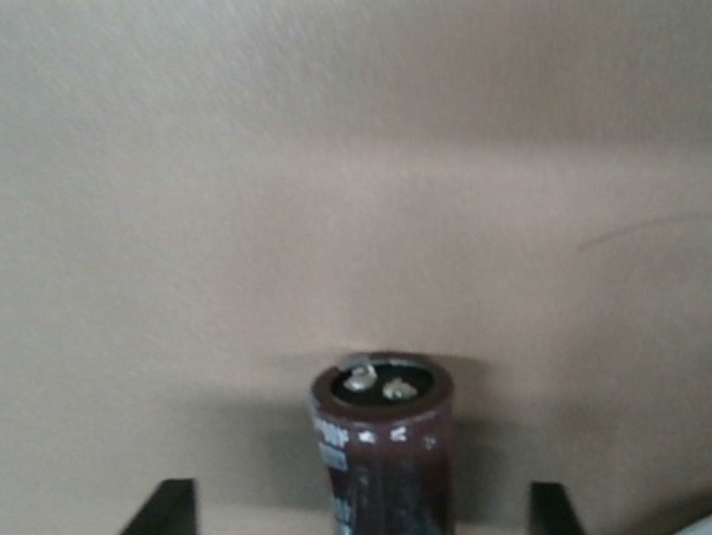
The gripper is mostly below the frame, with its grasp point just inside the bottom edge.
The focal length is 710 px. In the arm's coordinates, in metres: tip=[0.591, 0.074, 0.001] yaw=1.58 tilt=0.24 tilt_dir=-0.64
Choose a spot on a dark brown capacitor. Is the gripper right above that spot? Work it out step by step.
Dark brown capacitor: at (387, 506)
Where the gripper would land: (361, 532)
Offset right in the picture ~ 0.009 m
Offset up in the picture ~ 0.019 m
Picture right, in the arm's axes = (cos(yaw), sin(yaw)) = (cos(1.58), sin(1.58)) = (-0.009, 1.000)
Picture up, in the arm's axes = (-sin(yaw), cos(yaw)) = (-1.000, -0.009)
Move = offset right * picture right + offset up * picture up = 0.009 * (-0.009, 1.000) + 0.019 * (-1.000, -0.009) = (-0.019, 0.009) m
New position = tip + move = (0.591, 0.074) + (-0.019, 0.009) = (0.572, 0.083) m
Distance to move = sqrt((-0.019)**2 + 0.009**2) = 0.021 m
Lined up (within 0.02 m)? 0.021 >= 0.02, so no
